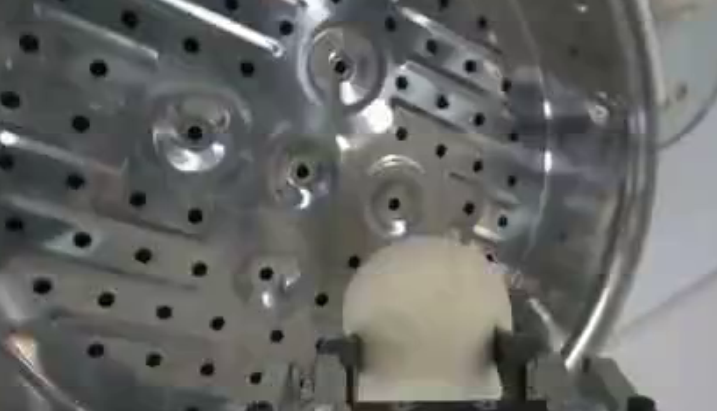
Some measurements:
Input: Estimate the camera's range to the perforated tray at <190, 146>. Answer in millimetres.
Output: The perforated tray at <190, 146> sits about 251 millimetres away.
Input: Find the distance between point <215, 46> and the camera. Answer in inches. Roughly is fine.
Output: It's about 10 inches away.
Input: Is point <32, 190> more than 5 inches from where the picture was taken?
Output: Yes.
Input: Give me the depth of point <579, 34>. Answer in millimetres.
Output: Roughly 269 millimetres.
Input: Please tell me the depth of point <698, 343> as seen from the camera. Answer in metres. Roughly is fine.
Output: 0.53 metres.
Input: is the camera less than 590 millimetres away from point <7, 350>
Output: Yes.
